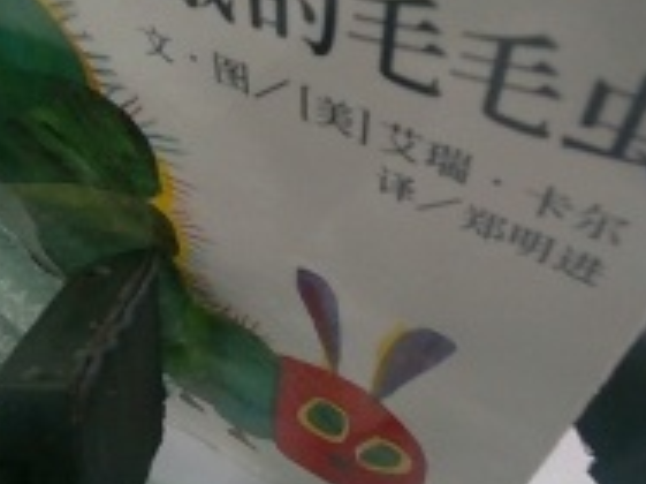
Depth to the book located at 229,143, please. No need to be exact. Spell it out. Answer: Three inches
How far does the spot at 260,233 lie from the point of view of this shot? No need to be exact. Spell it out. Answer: Three inches
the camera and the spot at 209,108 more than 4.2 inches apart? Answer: No
